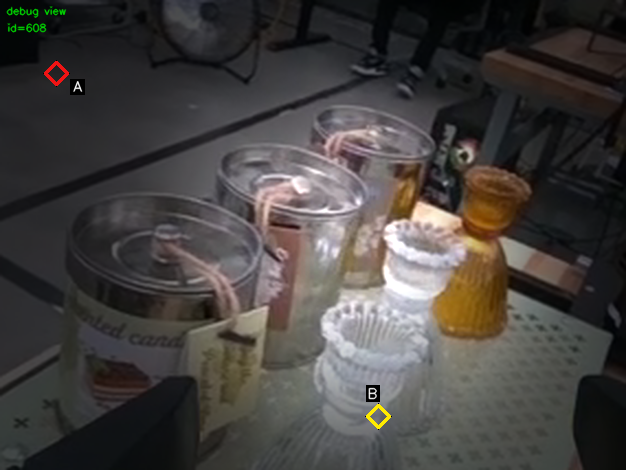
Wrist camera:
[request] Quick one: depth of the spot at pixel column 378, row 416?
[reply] 0.8 feet.
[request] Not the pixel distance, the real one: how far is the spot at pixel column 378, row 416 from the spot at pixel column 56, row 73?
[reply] 12.4 feet.
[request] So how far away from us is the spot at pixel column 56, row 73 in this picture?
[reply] 12.1 feet.
